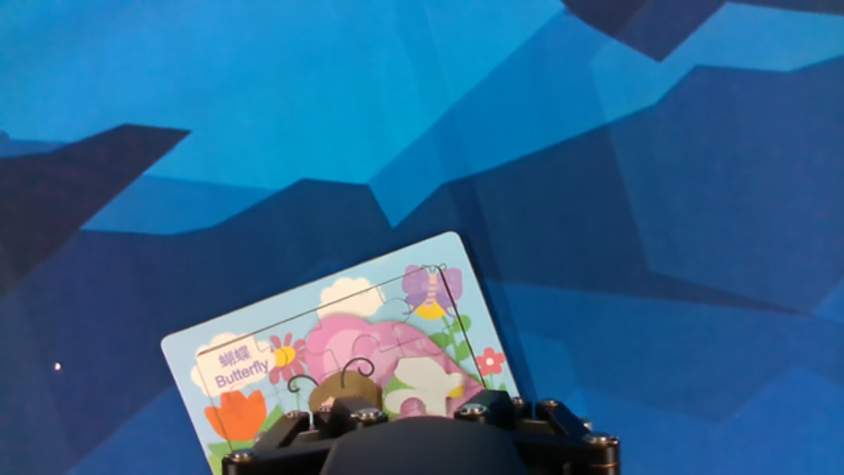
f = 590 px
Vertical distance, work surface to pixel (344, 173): 0 centimetres
